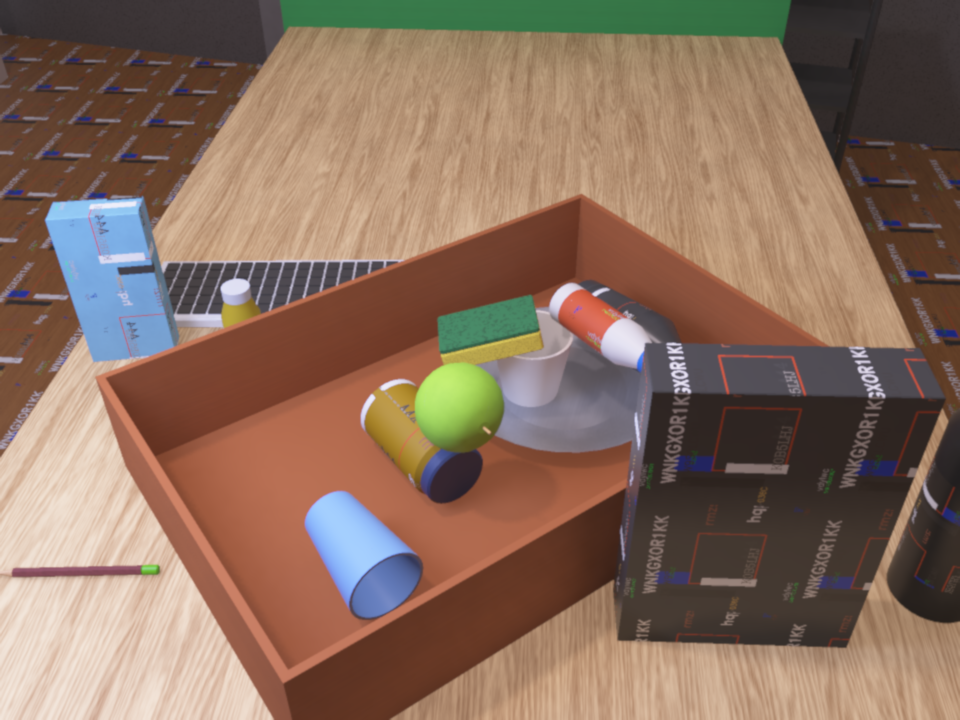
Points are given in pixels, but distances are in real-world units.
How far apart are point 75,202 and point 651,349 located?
0.673 metres

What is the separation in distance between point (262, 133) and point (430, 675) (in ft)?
3.548

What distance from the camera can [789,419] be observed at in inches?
25.32

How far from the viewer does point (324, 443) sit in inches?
39.20

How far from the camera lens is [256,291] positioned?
118.9 cm

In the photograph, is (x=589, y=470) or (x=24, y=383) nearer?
(x=589, y=470)

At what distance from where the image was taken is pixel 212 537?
0.897 m

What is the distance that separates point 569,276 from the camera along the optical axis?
48.24 inches

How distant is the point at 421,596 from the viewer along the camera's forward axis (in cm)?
70.0

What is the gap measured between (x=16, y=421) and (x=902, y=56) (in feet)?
8.562

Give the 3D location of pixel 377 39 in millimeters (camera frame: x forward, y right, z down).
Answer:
(1906, -206, -643)

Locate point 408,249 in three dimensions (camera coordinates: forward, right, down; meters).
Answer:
(1.295, -0.097, -0.151)

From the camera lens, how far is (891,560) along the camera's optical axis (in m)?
0.857

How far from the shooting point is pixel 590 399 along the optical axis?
1.041 meters

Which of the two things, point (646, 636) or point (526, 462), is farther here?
point (526, 462)

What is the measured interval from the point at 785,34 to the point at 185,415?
8.270 ft

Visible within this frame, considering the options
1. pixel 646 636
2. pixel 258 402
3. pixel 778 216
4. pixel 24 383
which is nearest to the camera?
pixel 646 636

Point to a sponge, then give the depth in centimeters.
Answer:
(490, 332), 95.7 centimeters
